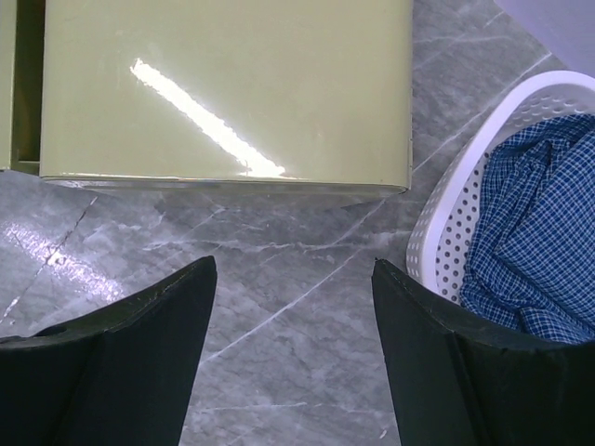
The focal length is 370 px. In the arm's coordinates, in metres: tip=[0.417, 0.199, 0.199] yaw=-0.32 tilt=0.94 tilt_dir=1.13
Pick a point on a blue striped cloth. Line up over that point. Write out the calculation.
Blue striped cloth: pixel (530, 268)
Where the gripper would land: (267, 252)
Gap right in the picture ≈ 0.231 m
Gap up in the picture ≈ -0.014 m
Picture right, in the arm's axes = (cos(yaw), sin(yaw)) = (cos(-0.32), sin(-0.32)) = (0.949, -0.315)
Picture up, in the arm's axes = (-sin(yaw), cos(yaw)) = (0.315, 0.949)
Move = gap right · picture right + gap up · picture up = 0.231 · (0.949, -0.315) + (-0.014) · (0.315, 0.949) = (0.215, -0.086) m
Goal = tip + move = (0.417, 0.199) + (0.215, -0.086) = (0.632, 0.113) m
Length of the move = √(0.215² + (-0.086)²) = 0.232 m
Lined up before moving (within 0.02 m)? 0.232 ≥ 0.02, so no
